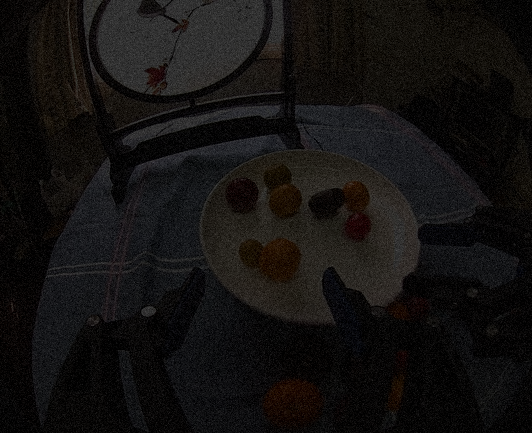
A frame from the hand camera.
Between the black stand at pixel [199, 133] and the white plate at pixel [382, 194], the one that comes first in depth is the white plate.
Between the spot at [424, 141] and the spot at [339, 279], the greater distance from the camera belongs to the spot at [424, 141].
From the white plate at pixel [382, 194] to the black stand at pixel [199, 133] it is 12 in.
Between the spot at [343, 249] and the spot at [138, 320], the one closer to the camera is the spot at [138, 320].
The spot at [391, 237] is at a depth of 8 in.
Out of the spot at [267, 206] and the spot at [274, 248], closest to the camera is the spot at [274, 248].
